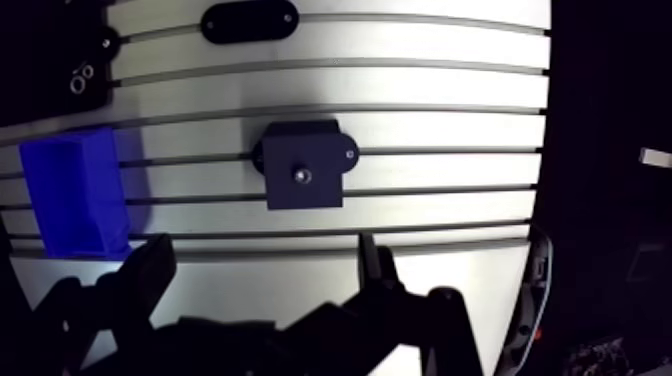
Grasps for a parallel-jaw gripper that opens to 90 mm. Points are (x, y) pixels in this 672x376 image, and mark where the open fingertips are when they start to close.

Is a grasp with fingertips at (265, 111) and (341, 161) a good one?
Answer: No

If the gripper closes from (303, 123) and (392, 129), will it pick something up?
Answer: No

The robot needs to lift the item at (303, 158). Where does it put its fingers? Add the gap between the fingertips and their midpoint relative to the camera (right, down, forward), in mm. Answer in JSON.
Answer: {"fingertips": [[261, 167], [350, 163]], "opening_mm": 90, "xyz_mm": [-26, -33, 383]}

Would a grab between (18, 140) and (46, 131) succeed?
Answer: No

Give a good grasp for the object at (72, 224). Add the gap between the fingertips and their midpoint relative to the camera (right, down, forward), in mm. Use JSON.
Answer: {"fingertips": [[93, 217], [133, 234]], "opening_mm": 58, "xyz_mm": [-261, 32, 403]}

